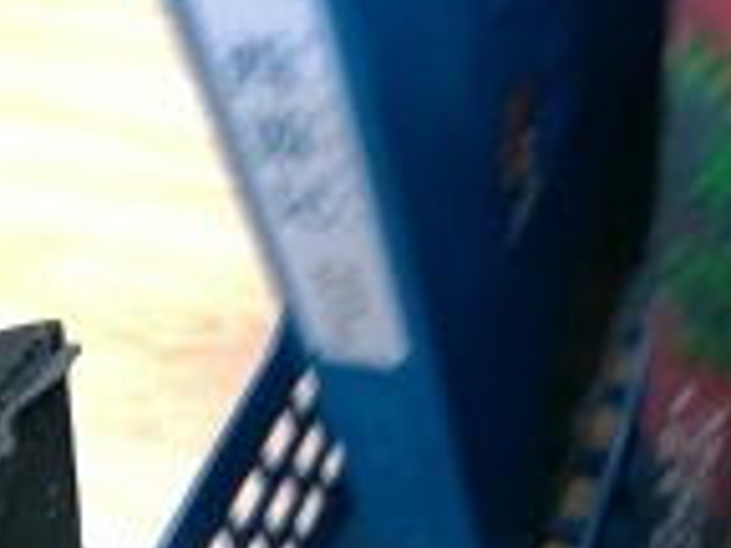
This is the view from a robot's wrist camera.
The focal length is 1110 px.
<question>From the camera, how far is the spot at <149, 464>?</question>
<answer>13.9 inches or so.</answer>
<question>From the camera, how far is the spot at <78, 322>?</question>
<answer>15.6 inches or so.</answer>
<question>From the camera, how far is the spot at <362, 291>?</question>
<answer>7.5 inches or so.</answer>
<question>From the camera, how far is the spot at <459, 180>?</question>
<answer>7.5 inches or so.</answer>
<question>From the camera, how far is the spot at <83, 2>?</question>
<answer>20.9 inches or so.</answer>
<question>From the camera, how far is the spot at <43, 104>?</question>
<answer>19.1 inches or so.</answer>
